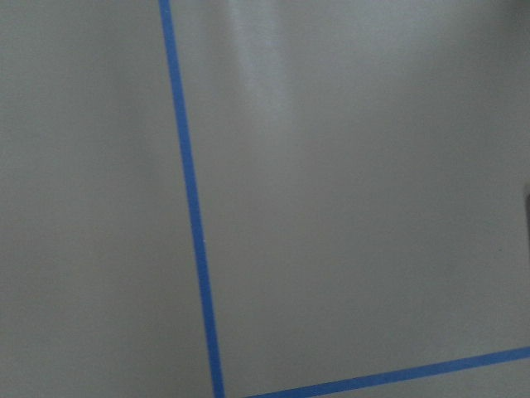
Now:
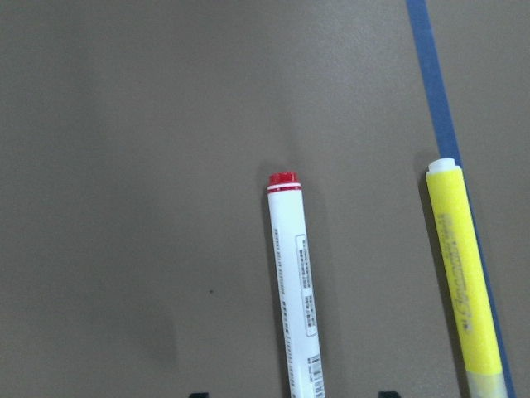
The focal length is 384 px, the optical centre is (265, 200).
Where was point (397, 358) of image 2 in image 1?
out of view
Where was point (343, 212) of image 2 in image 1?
out of view
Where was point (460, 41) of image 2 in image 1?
out of view
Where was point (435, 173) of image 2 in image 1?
out of view
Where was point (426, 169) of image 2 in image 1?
out of view
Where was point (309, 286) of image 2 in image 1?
out of view
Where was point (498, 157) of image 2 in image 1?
out of view
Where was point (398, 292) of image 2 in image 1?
out of view
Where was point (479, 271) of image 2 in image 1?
out of view
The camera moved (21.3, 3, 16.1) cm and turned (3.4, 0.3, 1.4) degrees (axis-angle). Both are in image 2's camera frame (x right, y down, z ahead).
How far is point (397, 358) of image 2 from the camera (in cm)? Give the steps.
Match in image 1: out of view, so can't triangulate
Depth by eye ≈ 18.1 cm
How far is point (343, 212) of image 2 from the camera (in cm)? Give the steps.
Match in image 1: out of view, so can't triangulate
Depth by eye ≈ 18.5 cm
